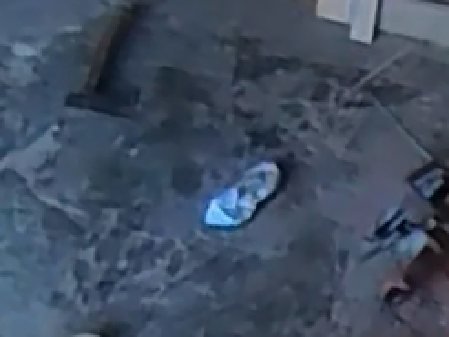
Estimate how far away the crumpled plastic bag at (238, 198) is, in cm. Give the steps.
Edges: (206, 225), (279, 166)
Physical span ≈ 15.9 cm
Span in pixels = √((279 − 206)² + (225 − 166)²) = 94 px
Focal length ≈ 1080 px
Distance from the camera = focal length × physical span / span in pixels = 1080 × 15.9 / 94 = 182.7 cm
